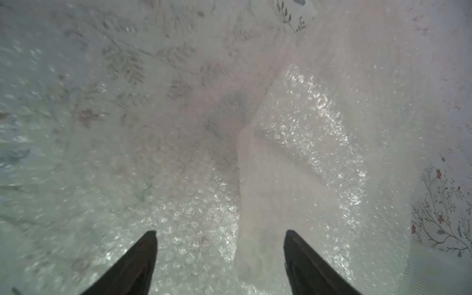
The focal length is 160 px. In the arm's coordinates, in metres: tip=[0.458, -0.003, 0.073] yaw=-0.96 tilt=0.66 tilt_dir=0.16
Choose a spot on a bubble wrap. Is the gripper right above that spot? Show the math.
Bubble wrap: pixel (343, 134)
Where the gripper would land: (205, 211)
Error right in the image ≈ 0.175 m
Error up in the image ≈ 0.076 m
Image right, in the arm's axes = (cos(yaw), sin(yaw)) = (cos(-0.96), sin(-0.96)) = (0.574, -0.819)
Image up, in the arm's axes = (-sin(yaw), cos(yaw)) = (0.819, 0.574)
Move = error right × image right + error up × image up = 0.175 × (0.574, -0.819) + 0.076 × (0.819, 0.574) = (0.163, -0.100) m
Target = tip + move = (0.458, -0.003) + (0.163, -0.100) = (0.621, -0.103) m
Length of the move = √(0.163² + (-0.100)²) = 0.191 m
Lined up (within 0.02 m)? 0.191 ≥ 0.02, so no
